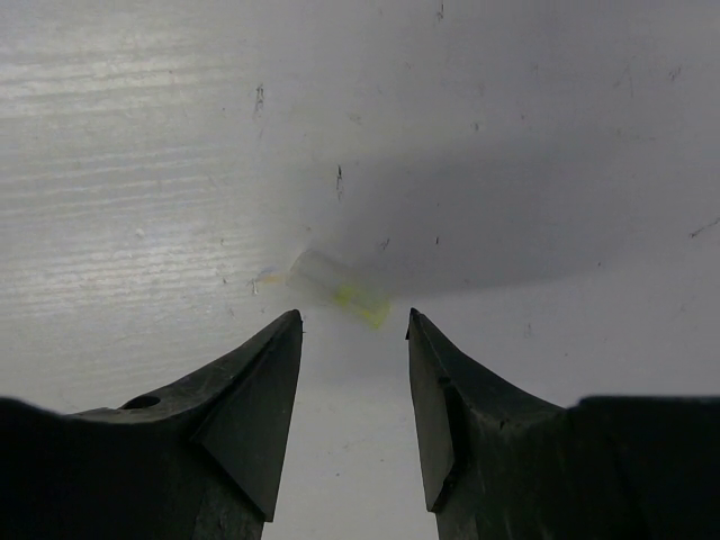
[INFO] estimated depth of the spot at pixel (189, 512) (millimeters): 66
[INFO] the spot at pixel (419, 199) camera distance (millimeters): 160
[INFO] the spot at pixel (592, 95) distance from viewpoint (millimeters): 152
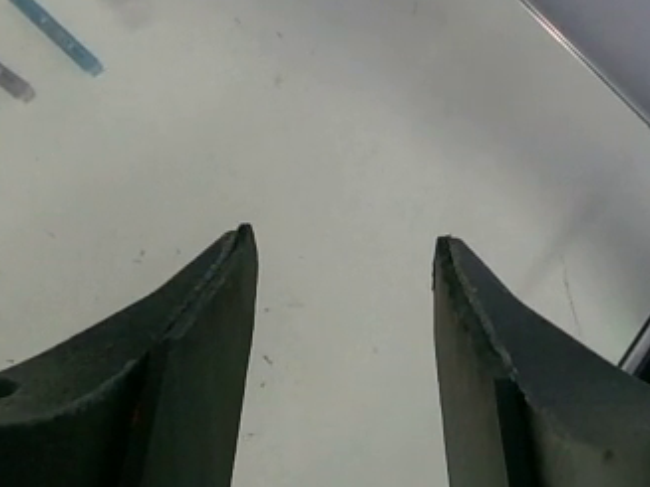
[INFO] estimated depth of the spot at pixel (66, 348) (millimeters): 93
[INFO] the spot at pixel (535, 209) camera distance (millimeters): 637
[INFO] the spot at pixel (285, 100) distance from viewpoint (millimeters): 597
